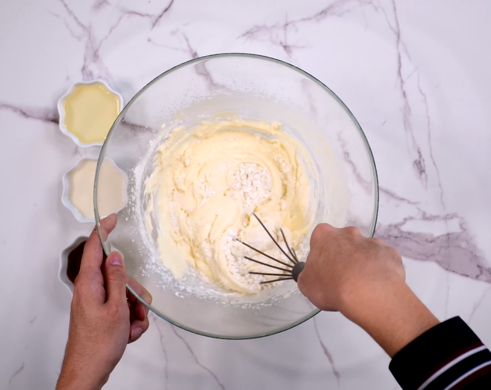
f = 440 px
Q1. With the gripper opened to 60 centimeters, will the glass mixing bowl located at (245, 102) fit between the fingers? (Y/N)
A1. Y

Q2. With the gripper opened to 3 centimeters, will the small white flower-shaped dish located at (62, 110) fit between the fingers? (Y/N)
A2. N

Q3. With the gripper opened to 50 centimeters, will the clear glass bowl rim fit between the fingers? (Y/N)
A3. Y

